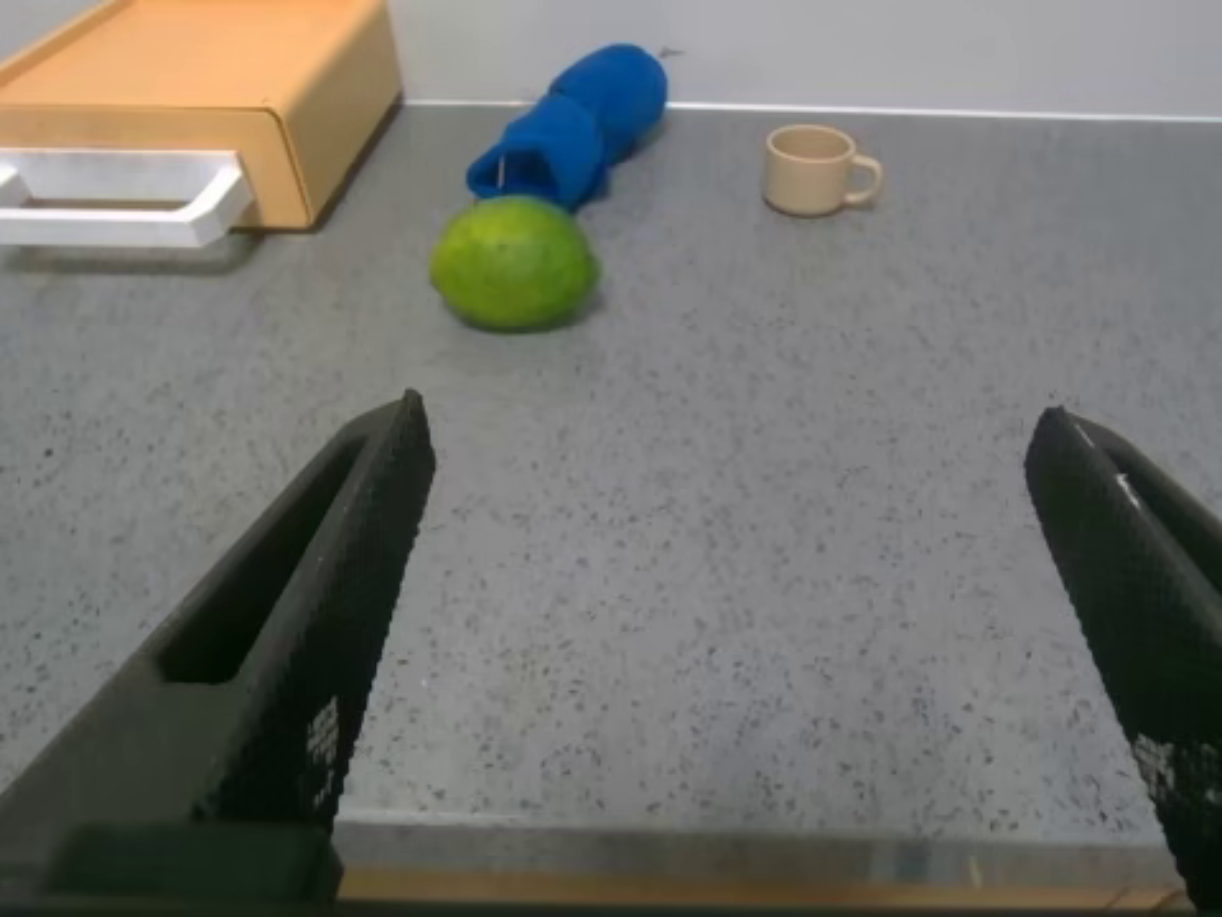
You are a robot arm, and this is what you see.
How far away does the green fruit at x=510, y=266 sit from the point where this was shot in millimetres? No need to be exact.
I'd say 402 mm.

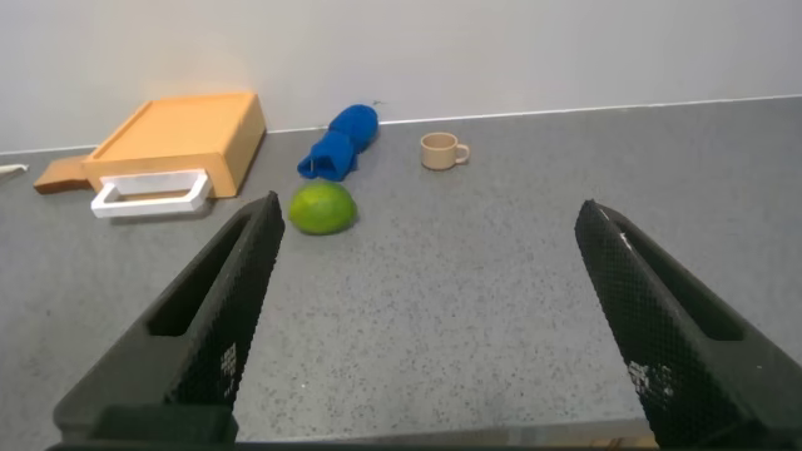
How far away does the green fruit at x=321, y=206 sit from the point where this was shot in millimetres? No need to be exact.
I'd say 492 mm.

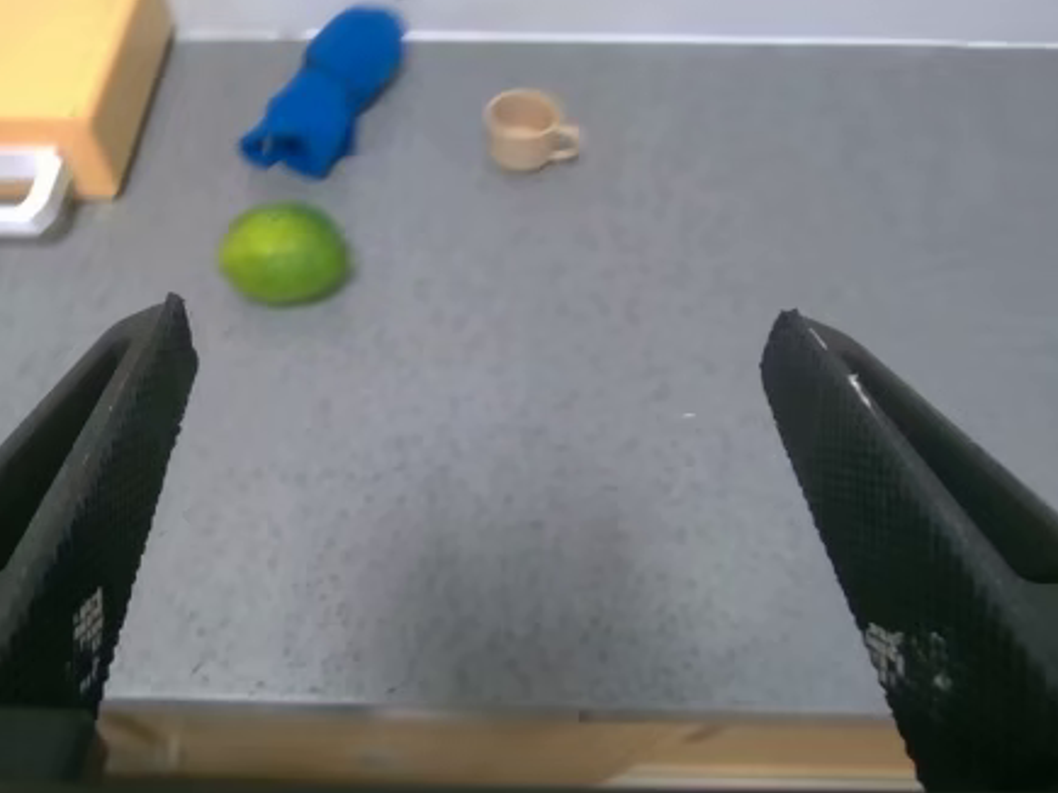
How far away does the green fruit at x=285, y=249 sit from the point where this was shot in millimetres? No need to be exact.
I'd say 499 mm.

